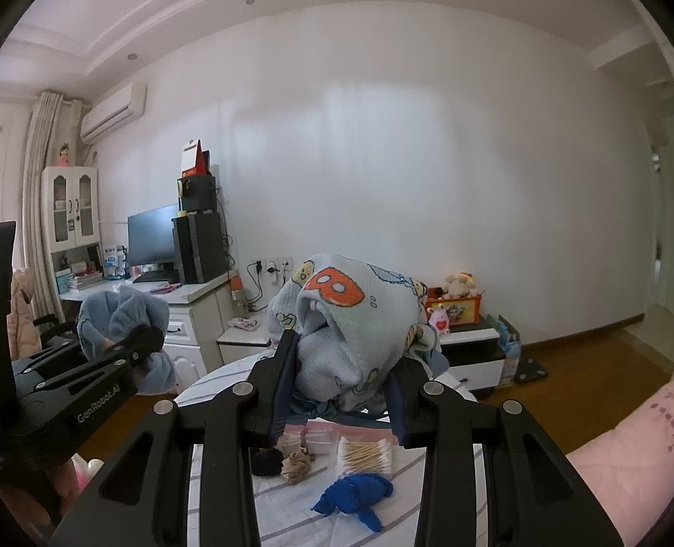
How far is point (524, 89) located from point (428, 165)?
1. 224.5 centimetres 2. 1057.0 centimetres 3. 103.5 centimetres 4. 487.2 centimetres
3. 103.5 centimetres
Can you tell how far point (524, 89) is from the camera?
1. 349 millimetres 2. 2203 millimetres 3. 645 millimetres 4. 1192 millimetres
4. 1192 millimetres
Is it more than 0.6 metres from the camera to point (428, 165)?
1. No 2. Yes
2. Yes
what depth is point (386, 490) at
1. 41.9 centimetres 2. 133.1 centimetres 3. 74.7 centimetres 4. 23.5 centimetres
4. 23.5 centimetres
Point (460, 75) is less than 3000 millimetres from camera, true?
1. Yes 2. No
1. Yes
